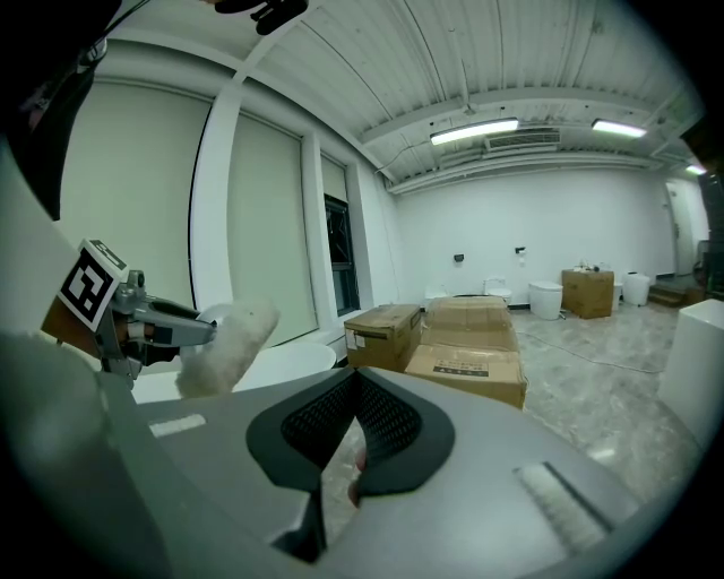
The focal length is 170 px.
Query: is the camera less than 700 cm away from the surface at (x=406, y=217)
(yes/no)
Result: yes
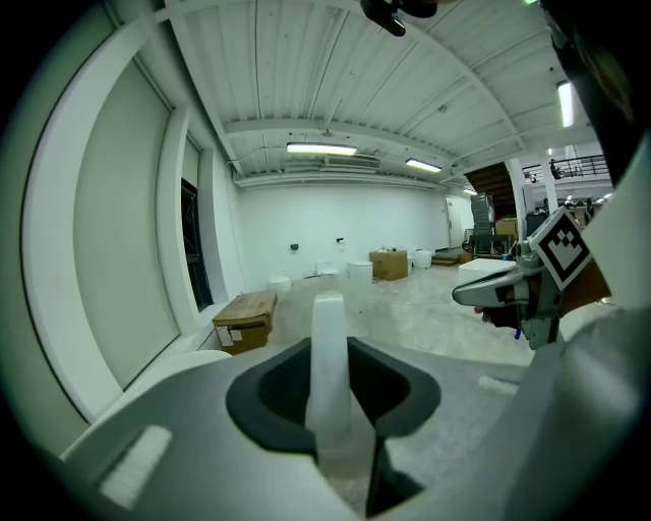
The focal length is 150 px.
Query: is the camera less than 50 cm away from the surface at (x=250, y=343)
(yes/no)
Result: no
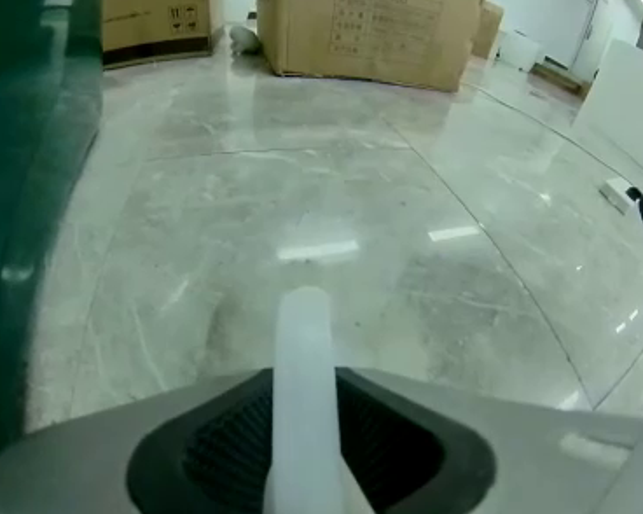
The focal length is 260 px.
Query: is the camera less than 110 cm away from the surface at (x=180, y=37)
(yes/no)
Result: yes
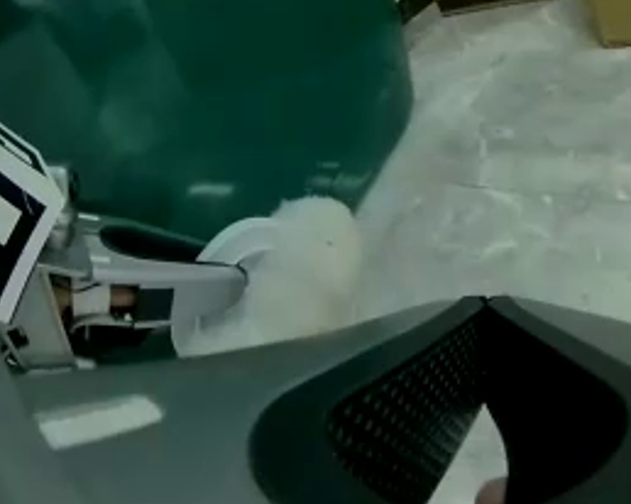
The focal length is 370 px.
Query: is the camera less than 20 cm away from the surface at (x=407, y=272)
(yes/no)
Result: no
